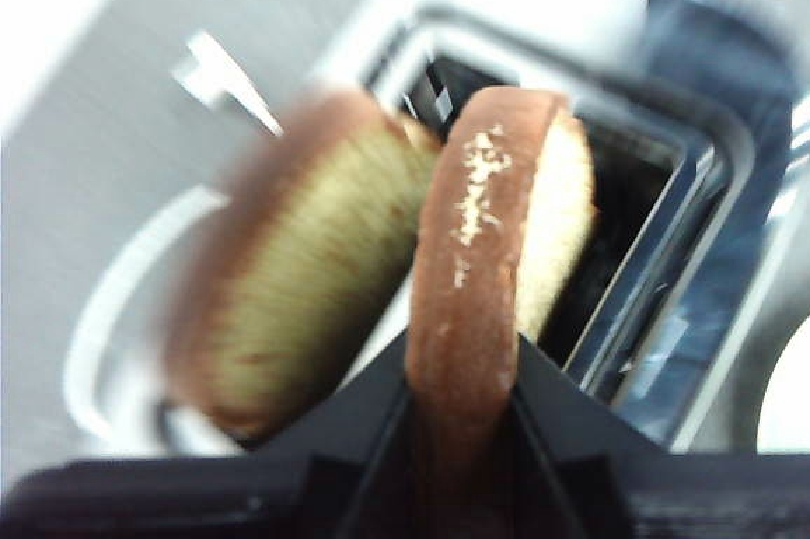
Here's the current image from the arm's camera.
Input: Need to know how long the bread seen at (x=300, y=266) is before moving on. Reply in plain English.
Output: Along its longest axis, the bread seen at (x=300, y=266) measures 0.100 m.
